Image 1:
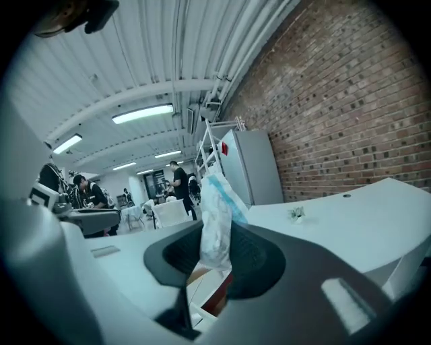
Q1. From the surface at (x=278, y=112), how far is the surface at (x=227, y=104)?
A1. Looks like 4.5 feet.

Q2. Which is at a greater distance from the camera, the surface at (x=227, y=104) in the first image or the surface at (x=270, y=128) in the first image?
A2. The surface at (x=227, y=104) in the first image is farther.

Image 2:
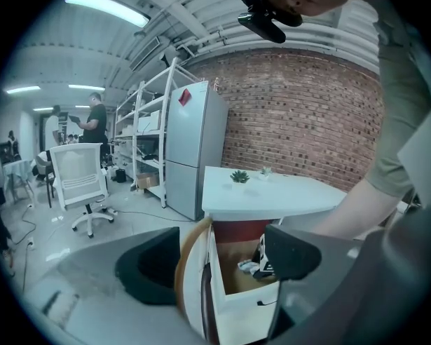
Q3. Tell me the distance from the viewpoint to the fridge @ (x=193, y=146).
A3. About 3.4 feet from the camera.

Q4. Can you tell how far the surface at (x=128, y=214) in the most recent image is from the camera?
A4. The depth is 3.8 feet.

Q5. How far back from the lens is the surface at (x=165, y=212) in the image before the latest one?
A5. It's roughly 4.5 feet from the lens.

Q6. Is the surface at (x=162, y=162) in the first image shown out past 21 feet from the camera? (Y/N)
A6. N

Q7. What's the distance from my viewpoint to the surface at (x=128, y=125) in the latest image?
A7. 6.4 feet, roughly.

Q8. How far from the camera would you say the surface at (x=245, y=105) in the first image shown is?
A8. 5.2 feet, roughly.

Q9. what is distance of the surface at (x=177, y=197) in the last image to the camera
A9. 4.4 feet from the camera.

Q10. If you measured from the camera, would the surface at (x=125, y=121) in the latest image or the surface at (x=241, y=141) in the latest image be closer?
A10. The surface at (x=241, y=141) in the latest image, by the look of it.

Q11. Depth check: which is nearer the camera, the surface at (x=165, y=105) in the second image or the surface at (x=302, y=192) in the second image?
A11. The surface at (x=302, y=192) in the second image is closer.

